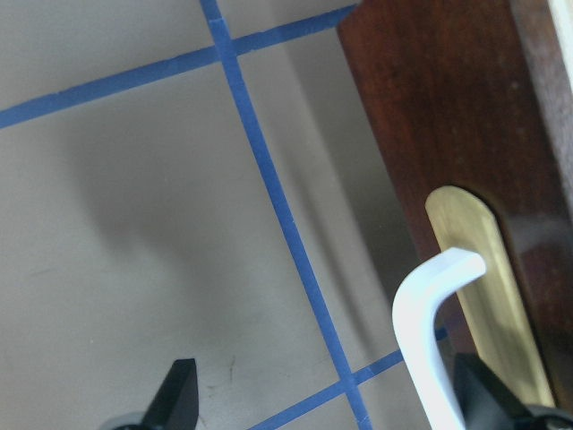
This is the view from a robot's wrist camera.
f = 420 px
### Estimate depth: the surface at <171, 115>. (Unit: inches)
9.8

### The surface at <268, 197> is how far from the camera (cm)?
27.0

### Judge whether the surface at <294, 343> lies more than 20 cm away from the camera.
Yep.

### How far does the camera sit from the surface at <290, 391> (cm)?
28.6

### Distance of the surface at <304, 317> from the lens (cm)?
28.5

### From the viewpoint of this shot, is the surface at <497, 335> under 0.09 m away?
Nope.

